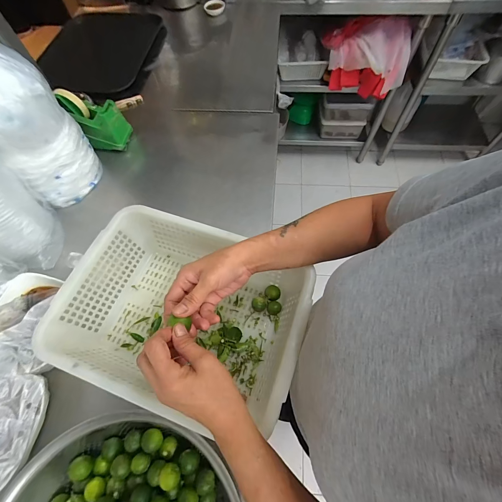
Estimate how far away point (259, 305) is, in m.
0.457
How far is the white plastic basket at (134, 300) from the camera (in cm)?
42.9
